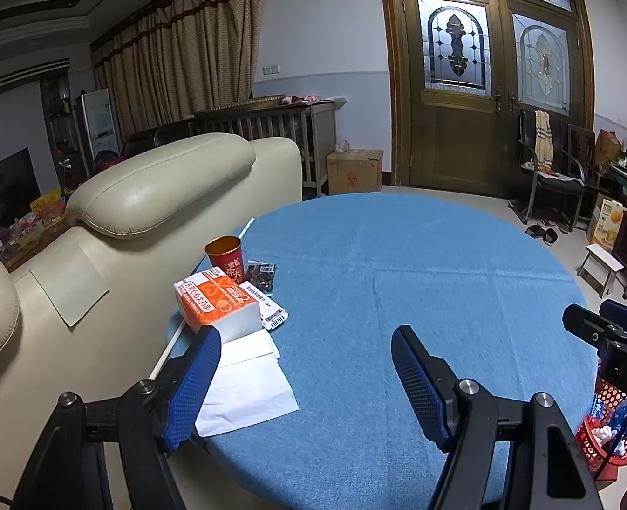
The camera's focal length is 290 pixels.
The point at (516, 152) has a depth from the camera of 7.0 feet.
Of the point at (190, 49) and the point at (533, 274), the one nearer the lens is the point at (533, 274).
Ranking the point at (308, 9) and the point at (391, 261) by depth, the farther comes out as the point at (308, 9).
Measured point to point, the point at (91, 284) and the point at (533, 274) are 2.8 feet apart.
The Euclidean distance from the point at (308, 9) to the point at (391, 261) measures 9.1 feet.
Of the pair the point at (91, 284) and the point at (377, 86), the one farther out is the point at (377, 86).
